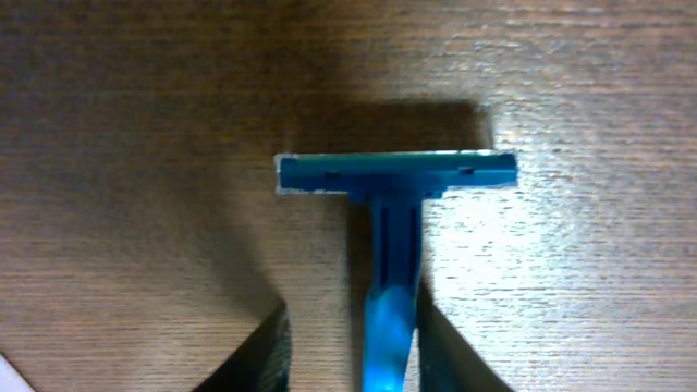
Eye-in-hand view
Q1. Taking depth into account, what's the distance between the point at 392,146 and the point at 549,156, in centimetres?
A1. 3 centimetres

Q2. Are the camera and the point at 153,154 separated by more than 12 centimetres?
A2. No

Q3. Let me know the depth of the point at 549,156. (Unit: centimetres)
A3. 7 centimetres

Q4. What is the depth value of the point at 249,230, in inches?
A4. 3 inches

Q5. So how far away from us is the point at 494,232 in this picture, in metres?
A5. 0.08 metres

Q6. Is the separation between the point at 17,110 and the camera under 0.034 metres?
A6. No

